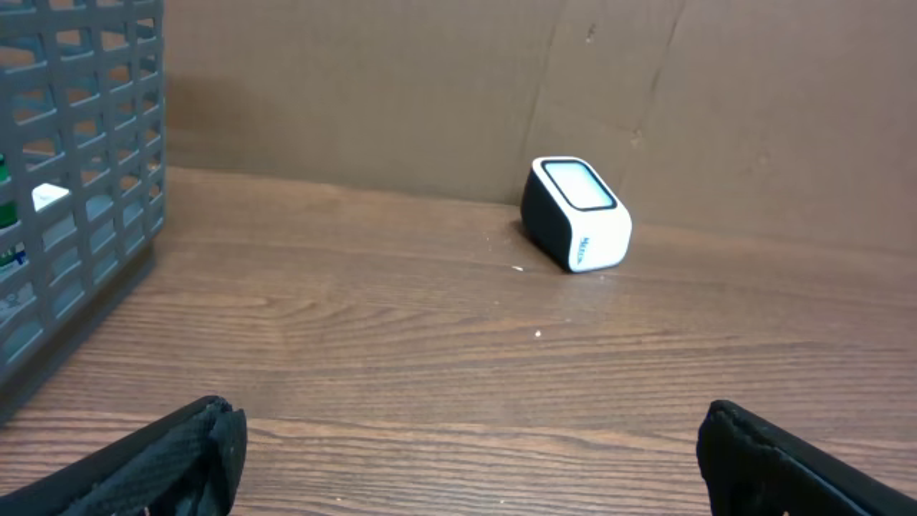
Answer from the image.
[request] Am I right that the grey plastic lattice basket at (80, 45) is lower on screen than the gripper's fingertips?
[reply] No
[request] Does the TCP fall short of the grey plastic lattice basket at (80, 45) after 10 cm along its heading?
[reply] Yes
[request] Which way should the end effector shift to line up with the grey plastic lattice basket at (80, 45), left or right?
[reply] Left
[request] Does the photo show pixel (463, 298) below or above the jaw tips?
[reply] Above
